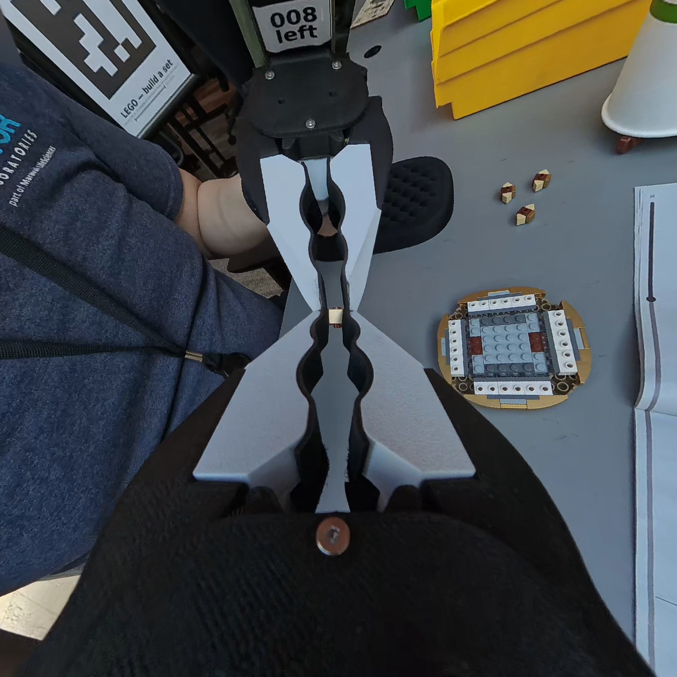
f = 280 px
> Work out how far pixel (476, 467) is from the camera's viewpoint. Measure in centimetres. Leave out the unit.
6.5
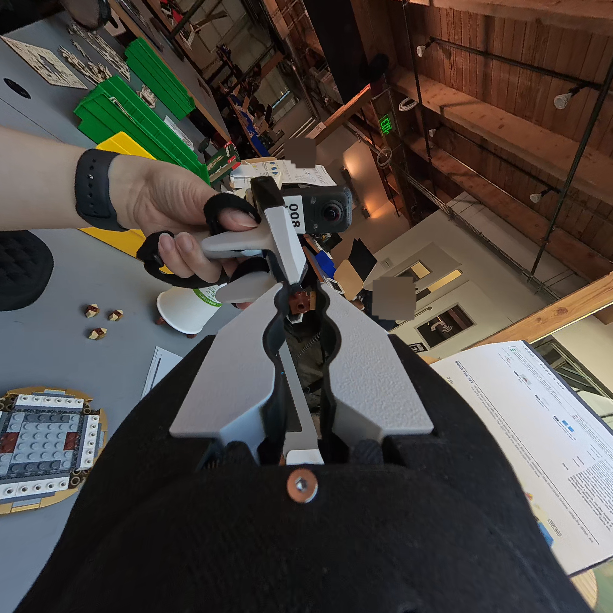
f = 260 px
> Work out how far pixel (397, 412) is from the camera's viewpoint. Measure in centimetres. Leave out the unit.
6.8
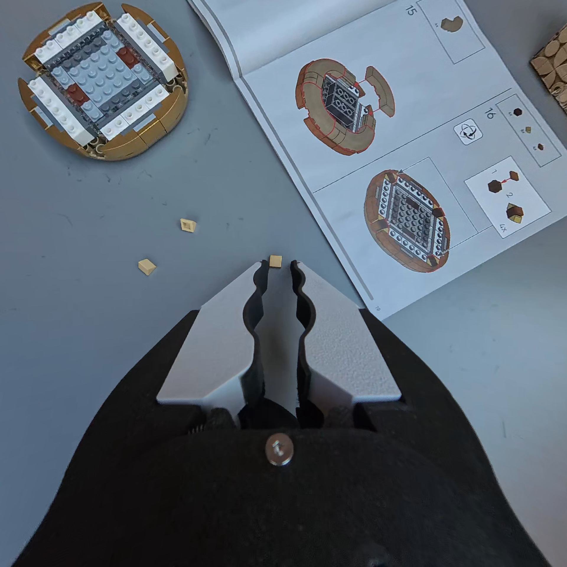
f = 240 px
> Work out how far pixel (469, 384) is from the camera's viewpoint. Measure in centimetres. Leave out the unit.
15.0
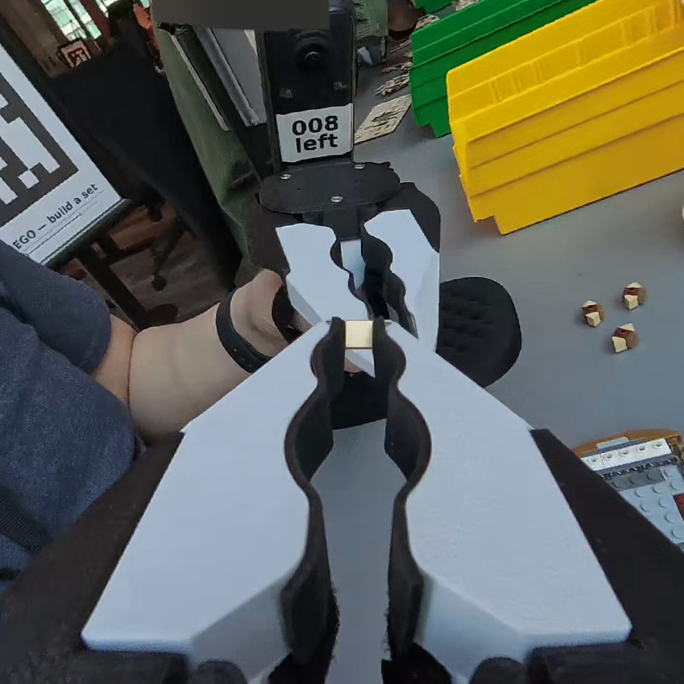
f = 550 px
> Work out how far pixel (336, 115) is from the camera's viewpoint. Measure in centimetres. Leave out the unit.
28.9
